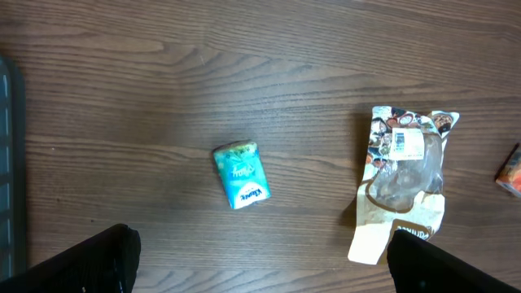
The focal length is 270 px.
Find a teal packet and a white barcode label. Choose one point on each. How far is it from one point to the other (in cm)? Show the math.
Teal packet: at (238, 159), depth ≈ 31.0 cm
White barcode label: at (408, 143), depth ≈ 32.2 cm
Gap in the image plane ≈ 20.8 cm
Depth gap = 32.2 − 31.0 = 1.2 cm
Total distance = √(gap in the image plane² + depth gap²) = √(20.8² + 1.2²) = 20.8 cm
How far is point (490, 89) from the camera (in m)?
0.398
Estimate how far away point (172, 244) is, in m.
0.337
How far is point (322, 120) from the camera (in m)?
0.355
